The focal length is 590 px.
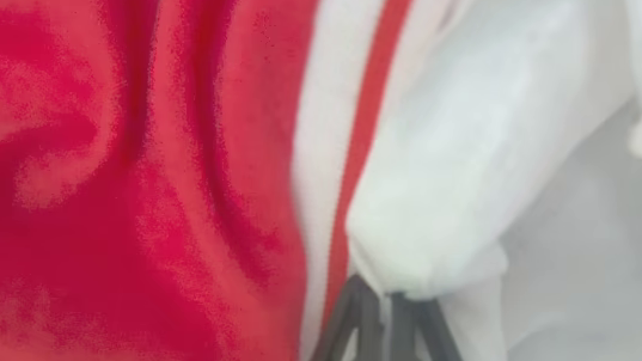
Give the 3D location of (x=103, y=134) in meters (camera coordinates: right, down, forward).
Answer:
(-0.043, -0.009, 0.126)

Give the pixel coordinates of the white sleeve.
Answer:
(580, 191)

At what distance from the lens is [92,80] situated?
12.5cm

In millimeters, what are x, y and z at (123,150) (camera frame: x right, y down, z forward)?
(-39, -6, 126)

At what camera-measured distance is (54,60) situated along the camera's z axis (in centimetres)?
12.7

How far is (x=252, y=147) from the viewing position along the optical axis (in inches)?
4.35

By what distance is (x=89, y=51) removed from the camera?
0.405 feet

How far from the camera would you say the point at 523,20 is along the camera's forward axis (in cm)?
8.5

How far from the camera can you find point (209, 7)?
0.114 meters

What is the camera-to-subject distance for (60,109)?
5.09 inches

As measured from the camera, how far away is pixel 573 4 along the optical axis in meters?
0.084
